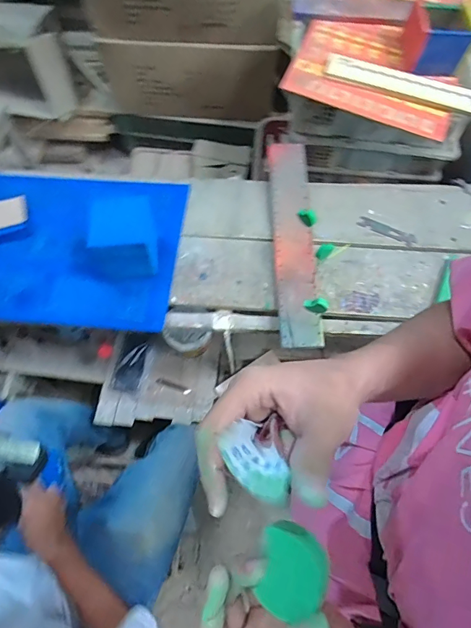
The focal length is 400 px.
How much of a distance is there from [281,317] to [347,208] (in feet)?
1.147

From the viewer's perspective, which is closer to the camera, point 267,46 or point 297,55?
point 297,55

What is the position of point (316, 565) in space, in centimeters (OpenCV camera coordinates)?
(4.1, 12.5, 20.7)

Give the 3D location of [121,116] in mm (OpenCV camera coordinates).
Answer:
(-459, -804, 1603)

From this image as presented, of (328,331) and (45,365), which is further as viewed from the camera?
(45,365)

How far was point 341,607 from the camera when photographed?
45.8 centimetres

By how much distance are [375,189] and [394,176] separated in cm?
29.0

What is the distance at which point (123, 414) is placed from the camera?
113.2 centimetres

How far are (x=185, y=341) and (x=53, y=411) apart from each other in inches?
14.33

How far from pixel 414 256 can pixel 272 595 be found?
2.827 feet

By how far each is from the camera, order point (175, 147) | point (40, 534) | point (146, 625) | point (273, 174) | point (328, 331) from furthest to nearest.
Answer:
point (175, 147), point (273, 174), point (328, 331), point (40, 534), point (146, 625)

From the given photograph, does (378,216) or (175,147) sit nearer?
(378,216)

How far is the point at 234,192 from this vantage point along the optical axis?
1008 mm

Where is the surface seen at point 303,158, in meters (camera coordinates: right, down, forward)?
(0.182, -0.414, 1.038)

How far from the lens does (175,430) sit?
94.1 cm

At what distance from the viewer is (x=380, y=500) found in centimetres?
38.9

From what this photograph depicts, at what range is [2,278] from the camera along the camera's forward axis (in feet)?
3.042

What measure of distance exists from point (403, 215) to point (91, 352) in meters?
0.921

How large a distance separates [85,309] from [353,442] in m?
0.638

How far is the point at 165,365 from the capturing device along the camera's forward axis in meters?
1.180

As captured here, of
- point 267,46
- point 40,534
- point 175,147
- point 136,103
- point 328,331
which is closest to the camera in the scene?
point 40,534

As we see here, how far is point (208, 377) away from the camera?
1.172m

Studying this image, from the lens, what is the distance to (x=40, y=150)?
5.504ft
